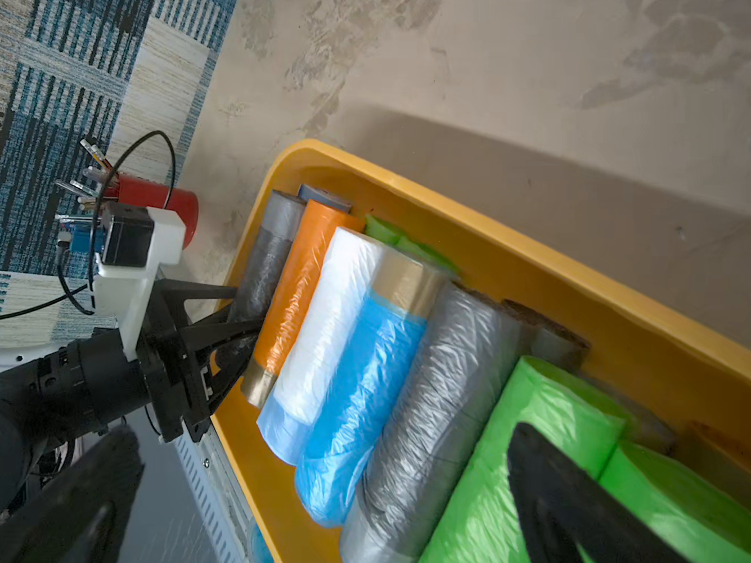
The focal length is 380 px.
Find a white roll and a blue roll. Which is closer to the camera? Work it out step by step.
White roll: pixel (354, 253), depth ≈ 24.6 cm
Blue roll: pixel (392, 319), depth ≈ 21.5 cm
Compare the depths: 21.5 < 24.6
Closer to the camera: blue roll
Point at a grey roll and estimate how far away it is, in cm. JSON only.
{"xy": [471, 350], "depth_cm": 17.9}
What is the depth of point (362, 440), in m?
0.212
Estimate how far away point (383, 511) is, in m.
0.192
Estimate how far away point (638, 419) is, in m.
0.165
